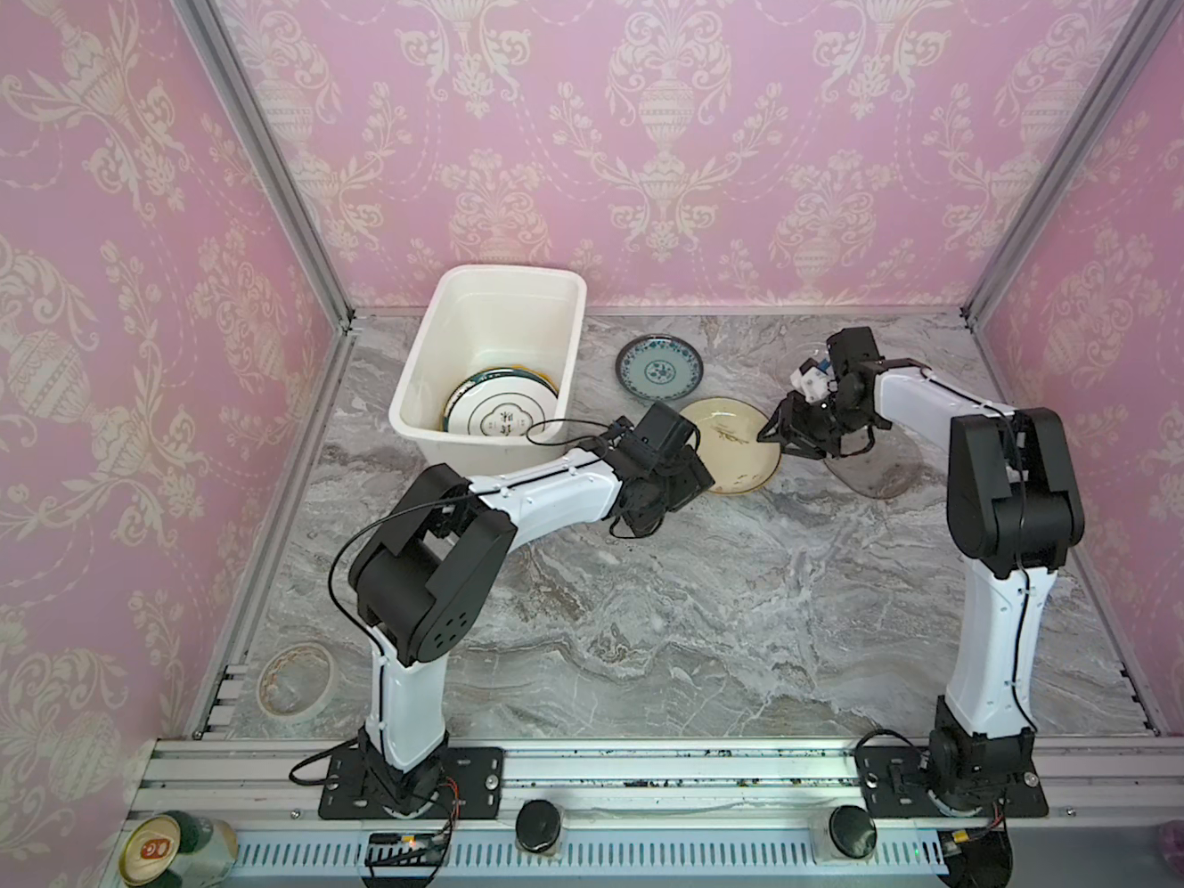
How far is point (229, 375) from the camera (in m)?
0.946
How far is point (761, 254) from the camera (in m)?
1.174
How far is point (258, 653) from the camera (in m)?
0.856
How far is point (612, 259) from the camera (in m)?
1.173
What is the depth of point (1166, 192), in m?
0.841
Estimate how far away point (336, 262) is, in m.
1.195
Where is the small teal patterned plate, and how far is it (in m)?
(653, 366), 1.151 m
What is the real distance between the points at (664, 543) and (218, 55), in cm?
89.3
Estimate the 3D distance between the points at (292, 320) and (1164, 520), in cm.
131.4
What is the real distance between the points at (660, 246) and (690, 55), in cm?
33.1
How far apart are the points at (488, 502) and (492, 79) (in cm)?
66.0
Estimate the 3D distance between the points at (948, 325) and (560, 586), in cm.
84.8
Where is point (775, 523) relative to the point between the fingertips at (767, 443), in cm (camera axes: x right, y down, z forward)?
0.1, 11.2, -5.2
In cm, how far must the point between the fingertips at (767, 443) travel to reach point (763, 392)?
12.6
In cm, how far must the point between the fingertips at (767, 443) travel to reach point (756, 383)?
14.1
